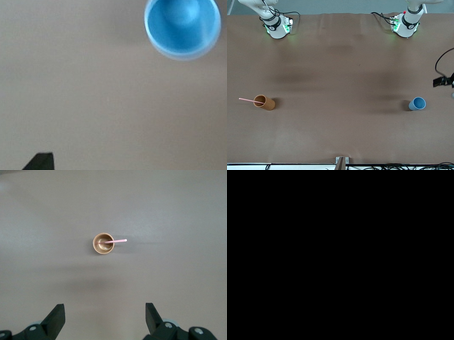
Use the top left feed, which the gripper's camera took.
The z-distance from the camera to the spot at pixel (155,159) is 510 millimetres.
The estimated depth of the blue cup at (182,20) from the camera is 422 millimetres.
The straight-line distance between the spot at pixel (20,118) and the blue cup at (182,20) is 276 millimetres.
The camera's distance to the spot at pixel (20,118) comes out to 522 millimetres.
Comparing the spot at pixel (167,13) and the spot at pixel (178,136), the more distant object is the spot at pixel (178,136).
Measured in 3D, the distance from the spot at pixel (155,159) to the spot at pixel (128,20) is 213 millimetres.
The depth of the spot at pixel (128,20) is 444 millimetres.
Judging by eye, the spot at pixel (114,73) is 474 millimetres from the camera.
